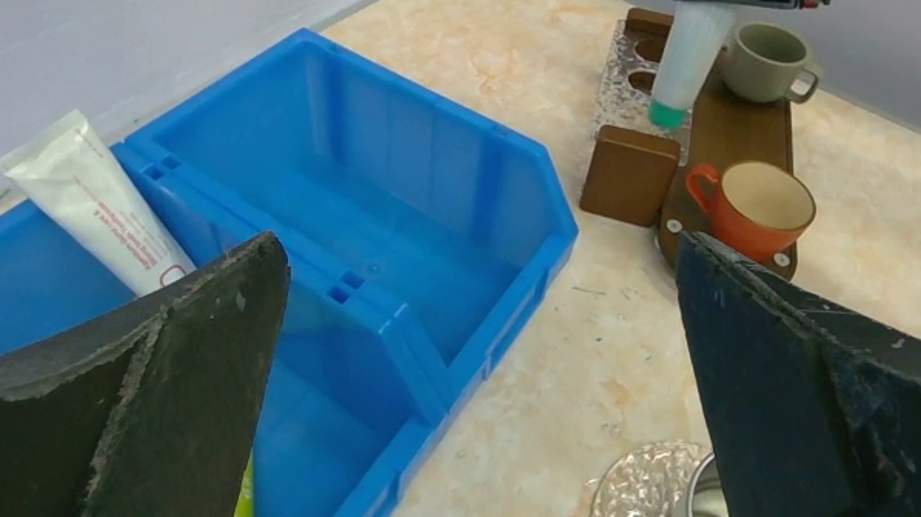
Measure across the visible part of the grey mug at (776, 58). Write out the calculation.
Real size ≈ 7.0 cm
Edges: (762, 102), (786, 30)
Apparent size = √((786 - 762)² + (102 - 30)²) = 76 px
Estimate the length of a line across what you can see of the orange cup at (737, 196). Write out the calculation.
Real size ≈ 8.1 cm
Edges: (691, 169), (799, 234)
Apparent size = √((799 - 691)² + (234 - 169)²) = 126 px
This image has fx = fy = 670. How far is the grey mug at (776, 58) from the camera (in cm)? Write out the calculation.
Distance = focal length × real size / apparent size = 670 × 7.0 / 76 = 61.7 cm
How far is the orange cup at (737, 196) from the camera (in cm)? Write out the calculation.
Distance = focal length × real size / apparent size = 670 × 8.1 / 126 = 43.1 cm
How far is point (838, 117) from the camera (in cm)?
64.8
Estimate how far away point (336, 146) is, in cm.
52.6
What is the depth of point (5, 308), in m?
0.356
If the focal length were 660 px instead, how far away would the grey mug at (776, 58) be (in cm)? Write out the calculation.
Distance = focal length × real size / apparent size = 660 × 7.0 / 76 = 60.8 cm
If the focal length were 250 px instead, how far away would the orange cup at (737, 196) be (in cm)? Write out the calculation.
Distance = focal length × real size / apparent size = 250 × 8.1 / 126 = 16.1 cm
